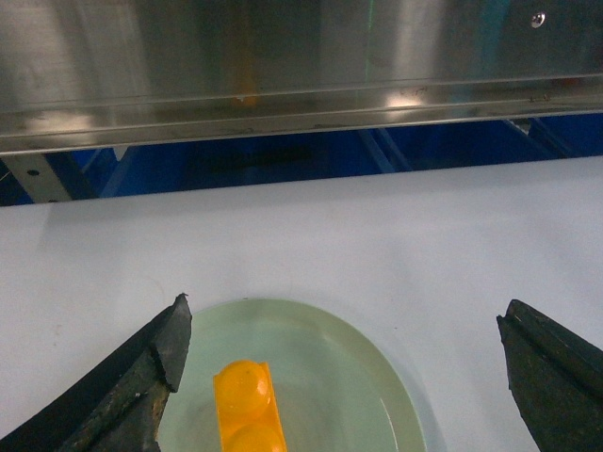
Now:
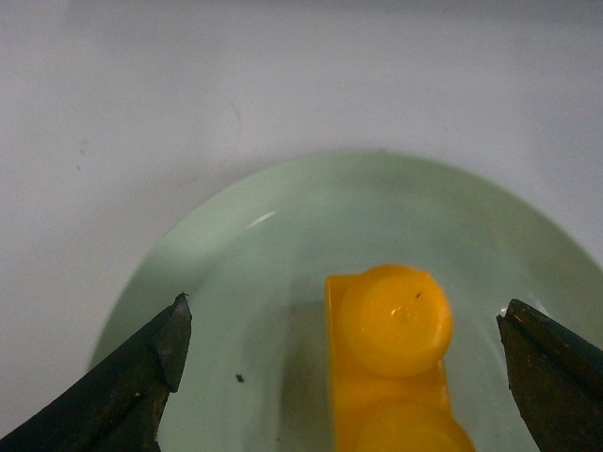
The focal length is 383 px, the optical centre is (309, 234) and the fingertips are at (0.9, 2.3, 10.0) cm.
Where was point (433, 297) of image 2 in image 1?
[254, 370]
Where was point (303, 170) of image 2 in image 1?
[204, 318]
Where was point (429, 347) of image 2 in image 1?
[254, 395]
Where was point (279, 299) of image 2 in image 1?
[195, 402]
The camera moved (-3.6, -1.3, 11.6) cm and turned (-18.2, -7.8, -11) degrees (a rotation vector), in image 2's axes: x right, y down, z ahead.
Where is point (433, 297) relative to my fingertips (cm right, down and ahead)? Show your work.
Same point in image 1: (254, 370)
Lens distortion: small
With the camera's turn undone = (254, 370) rotated by (18.2, 7.8, 11) degrees = (296, 236)
Parallax in x = 296 - 433 = -137 px
Pixels from centre = 296 - 309 = -13 px
Depth = (focal length * move right - pixels from centre * move ahead) / parallax = (383 * (-3.6) - (-13) * 11.6) / (-137) = (-1378.8 - (-150.8)) / (-137) = -1228 / (-137) = 9.0 cm
Right of the camera = (x - centre x) * depth / focal length = (433 - 309) * 9.0 / 383 = 2.9 cm
Down from the camera = (y - centre y) * depth / focal length = (297 - 234) * 9.0 / 383 = 1.5 cm
Offset = (right, down, depth) - fingertips = (2.9, 1.5, 9.0) - (0.9, 2.3, 10.0) = (2.0, -0.8, -1.0) cm
Between the fingers? maybe
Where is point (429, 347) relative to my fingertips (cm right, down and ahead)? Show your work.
Same point in image 1: (254, 395)
Lens distortion: small
With the camera's turn undone = (254, 395) rotated by (18.2, 7.8, 11) degrees = (293, 257)
Parallax in x = 293 - 429 = -136 px
Pixels from centre = 293 - 309 = -16 px
Depth = (focal length * move right - pixels from centre * move ahead) / parallax = (383 * (-3.6) - (-16) * 11.6) / (-136) = (-1378.8 - (-185.6)) / (-136) = -1193.2 / (-136) = 8.8 cm
Right of the camera = (x - centre x) * depth / focal length = (429 - 309) * 8.8 / 383 = 2.8 cm
Down from the camera = (y - centre y) * depth / focal length = (347 - 234) * 8.8 / 383 = 2.6 cm
Offset = (right, down, depth) - fingertips = (2.8, 2.6, 8.8) - (0.9, 2.3, 10.0) = (1.9, 0.3, -1.2) cm
Between the fingers? yes
